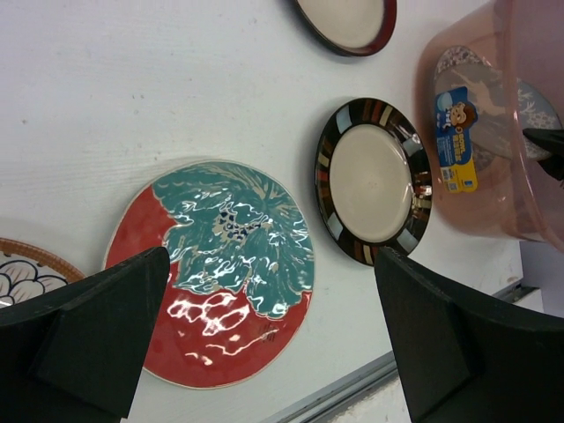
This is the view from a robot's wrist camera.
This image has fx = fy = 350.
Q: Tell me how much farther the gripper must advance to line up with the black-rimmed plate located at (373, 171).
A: approximately 26 cm
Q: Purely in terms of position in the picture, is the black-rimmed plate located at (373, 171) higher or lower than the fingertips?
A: higher
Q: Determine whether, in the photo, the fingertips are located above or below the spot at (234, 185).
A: below
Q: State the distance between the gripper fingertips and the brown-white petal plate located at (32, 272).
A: approximately 21 cm
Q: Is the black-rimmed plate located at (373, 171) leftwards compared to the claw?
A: nope
